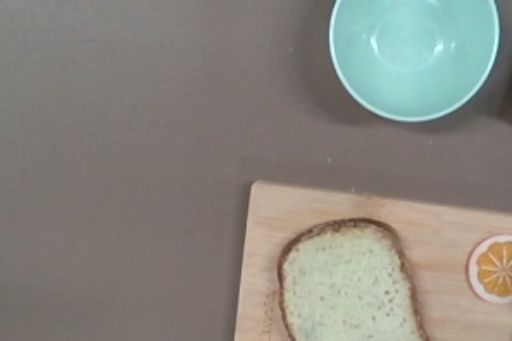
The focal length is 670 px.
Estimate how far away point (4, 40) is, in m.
0.537
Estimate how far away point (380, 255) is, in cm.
54.7
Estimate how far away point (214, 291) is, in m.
0.573
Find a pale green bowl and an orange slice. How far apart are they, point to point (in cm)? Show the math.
Pale green bowl: pixel (414, 30), depth ≈ 51.6 cm
Orange slice: pixel (502, 266), depth ≈ 54.5 cm
Gap in the image plane ≈ 20.0 cm
Depth gap = 54.5 - 51.6 = 2.9 cm
Straight-line distance = sqrt(gap in the image plane^2 + depth gap^2) = sqrt(20.0^2 + 2.9^2) = 20.2 cm
